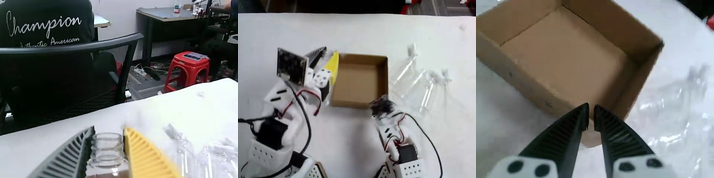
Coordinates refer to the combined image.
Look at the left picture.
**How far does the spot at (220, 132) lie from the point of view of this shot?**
17.3 in

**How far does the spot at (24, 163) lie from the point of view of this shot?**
15.9 in

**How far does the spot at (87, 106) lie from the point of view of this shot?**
25.3 in

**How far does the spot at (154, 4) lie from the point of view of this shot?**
80.9 in

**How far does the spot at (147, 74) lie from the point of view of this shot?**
81.9 in

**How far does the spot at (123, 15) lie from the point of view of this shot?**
79.5 in

